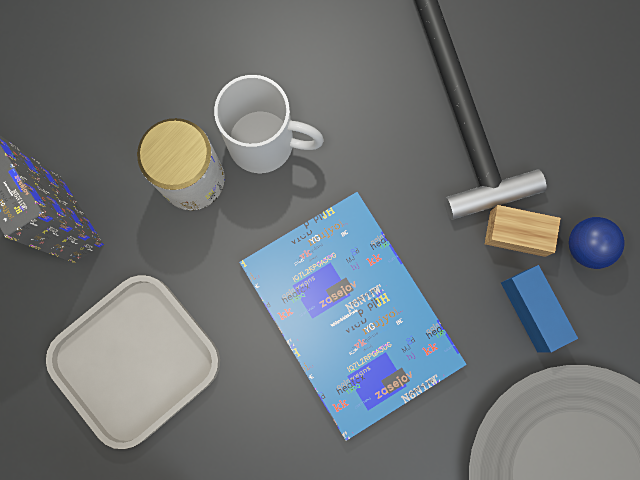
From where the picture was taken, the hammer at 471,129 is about 79 centimeters away.
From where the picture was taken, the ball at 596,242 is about 74 centimeters away.
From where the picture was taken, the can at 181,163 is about 70 centimeters away.
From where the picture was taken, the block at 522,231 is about 76 centimeters away.
